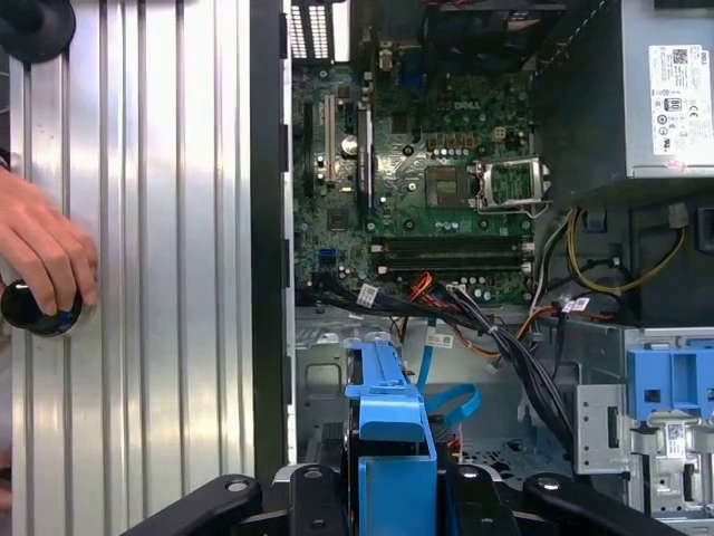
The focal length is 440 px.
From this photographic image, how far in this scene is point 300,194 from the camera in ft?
1.452

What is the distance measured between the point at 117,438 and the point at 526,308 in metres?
0.440

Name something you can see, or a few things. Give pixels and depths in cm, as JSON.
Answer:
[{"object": "round black knob", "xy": [34, 314], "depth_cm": 40.2}, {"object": "ribbed bench", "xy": [157, 223], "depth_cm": 45.8}]

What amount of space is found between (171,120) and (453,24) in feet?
0.974

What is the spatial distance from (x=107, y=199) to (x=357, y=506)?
1.469 ft

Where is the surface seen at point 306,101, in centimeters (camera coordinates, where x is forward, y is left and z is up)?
(44.4, 4.8, 17.3)

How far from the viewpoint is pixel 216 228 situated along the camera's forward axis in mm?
464

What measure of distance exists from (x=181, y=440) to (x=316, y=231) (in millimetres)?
258

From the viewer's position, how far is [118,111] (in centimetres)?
46.0

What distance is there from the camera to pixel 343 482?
111 millimetres

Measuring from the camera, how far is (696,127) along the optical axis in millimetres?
309

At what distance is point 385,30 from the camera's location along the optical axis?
0.391 metres

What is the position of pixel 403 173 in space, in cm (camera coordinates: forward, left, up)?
(44.6, -4.9, 10.0)

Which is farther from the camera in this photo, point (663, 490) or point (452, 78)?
point (452, 78)

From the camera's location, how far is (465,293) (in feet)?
1.335

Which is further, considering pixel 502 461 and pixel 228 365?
pixel 228 365

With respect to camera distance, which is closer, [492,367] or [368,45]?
[368,45]

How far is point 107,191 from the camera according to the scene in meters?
0.458
